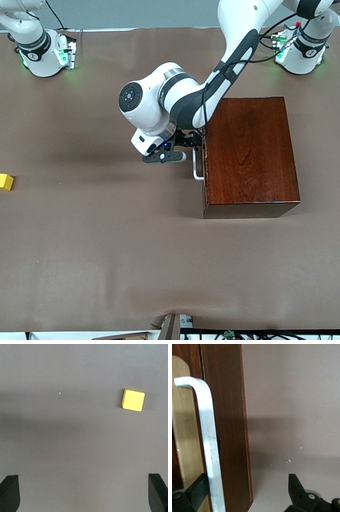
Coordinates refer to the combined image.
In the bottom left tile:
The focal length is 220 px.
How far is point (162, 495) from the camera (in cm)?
12.4
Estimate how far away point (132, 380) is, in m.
0.612
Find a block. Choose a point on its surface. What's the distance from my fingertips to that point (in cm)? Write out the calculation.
Where the fingertips would meet: at (83, 478), depth ≈ 16.4 cm
Block: at (134, 399), depth ≈ 57.3 cm
Ahead = object depth - fingertip depth = 57.3 - 16.4 = 40.9 cm
Right of the fingertips ≈ 10.4 cm
Down from the fingertips ≈ -5.5 cm
Total distance = sqrt(ahead^2 + right^2 + down^2) = sqrt(40.9^2 + 10.4^2 + (-5.5)^2) = 42.6 cm
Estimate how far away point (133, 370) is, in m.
0.607
